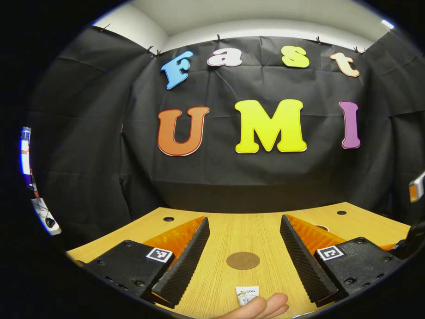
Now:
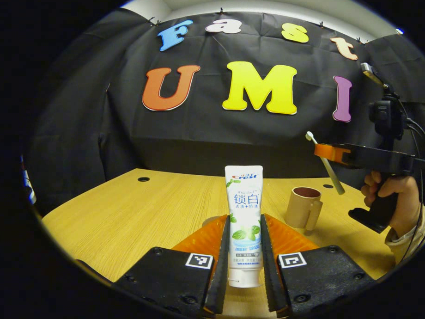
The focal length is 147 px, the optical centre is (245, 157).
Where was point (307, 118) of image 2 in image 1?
[318, 152]
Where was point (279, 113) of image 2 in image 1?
[290, 152]
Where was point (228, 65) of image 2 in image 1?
[236, 106]
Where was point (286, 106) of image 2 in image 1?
[296, 143]
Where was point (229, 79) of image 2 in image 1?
[239, 121]
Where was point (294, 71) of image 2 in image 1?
[300, 104]
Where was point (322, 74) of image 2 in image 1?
[328, 102]
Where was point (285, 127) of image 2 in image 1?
[296, 164]
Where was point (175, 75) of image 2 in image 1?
[186, 118]
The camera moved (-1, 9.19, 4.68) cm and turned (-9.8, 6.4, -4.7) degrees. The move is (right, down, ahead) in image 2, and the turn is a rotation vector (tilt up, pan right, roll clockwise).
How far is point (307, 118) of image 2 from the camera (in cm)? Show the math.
Same point in image 1: (318, 152)
Lens distortion: too large to triangulate
Depth ≈ 64.4 cm
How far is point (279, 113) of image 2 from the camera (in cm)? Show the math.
Same point in image 1: (290, 152)
Lens distortion: too large to triangulate
Depth ≈ 63.3 cm
